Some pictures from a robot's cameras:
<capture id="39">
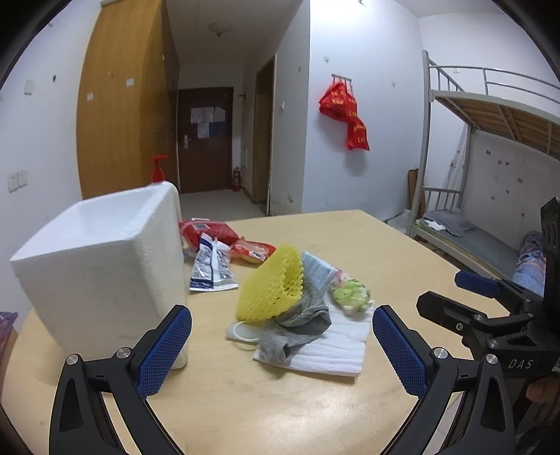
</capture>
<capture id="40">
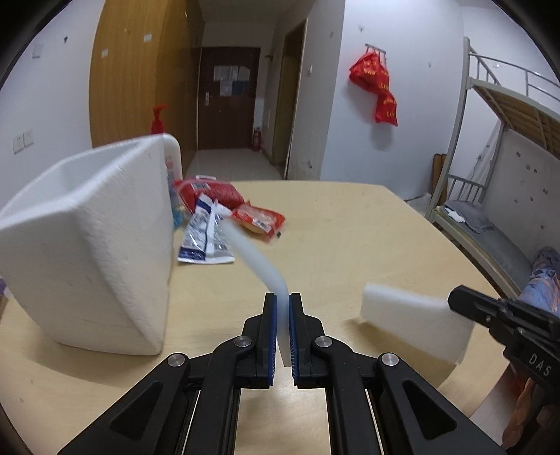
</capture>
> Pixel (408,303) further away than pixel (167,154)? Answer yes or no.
no
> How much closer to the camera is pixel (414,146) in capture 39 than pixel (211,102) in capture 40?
1157 millimetres
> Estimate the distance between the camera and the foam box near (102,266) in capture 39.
116 millimetres
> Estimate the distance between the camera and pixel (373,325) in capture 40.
220 millimetres
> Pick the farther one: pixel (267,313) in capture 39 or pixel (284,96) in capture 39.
pixel (284,96) in capture 39
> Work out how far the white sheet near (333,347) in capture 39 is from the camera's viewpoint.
216 millimetres
